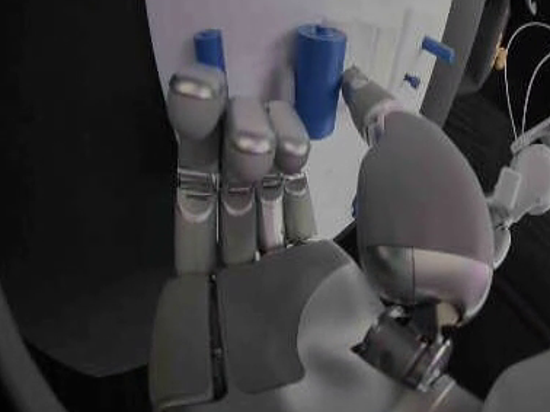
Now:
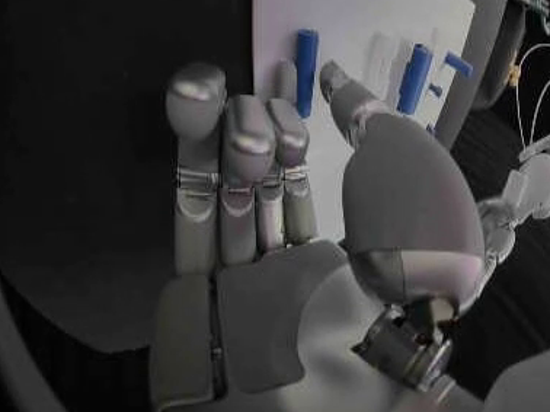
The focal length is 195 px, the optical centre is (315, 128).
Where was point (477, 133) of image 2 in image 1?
[465, 118]
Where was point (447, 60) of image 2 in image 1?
[424, 46]
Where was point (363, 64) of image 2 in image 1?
hidden
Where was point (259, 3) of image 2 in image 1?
[155, 9]
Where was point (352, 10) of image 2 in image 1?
out of view
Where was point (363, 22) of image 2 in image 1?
[301, 9]
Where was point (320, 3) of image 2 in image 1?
out of view
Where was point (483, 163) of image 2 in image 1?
[472, 148]
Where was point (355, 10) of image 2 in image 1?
out of view
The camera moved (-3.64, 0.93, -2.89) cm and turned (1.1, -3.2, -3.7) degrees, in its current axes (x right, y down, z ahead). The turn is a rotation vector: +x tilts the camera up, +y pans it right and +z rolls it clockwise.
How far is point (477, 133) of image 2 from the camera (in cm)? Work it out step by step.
Match in image 1: (465, 118)
Lens distortion: too large to triangulate
Estimated depth ≈ 169.9 cm
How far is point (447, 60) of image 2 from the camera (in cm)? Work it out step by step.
Match in image 1: (424, 46)
Lens distortion: too large to triangulate
Estimated depth ≈ 24.2 cm
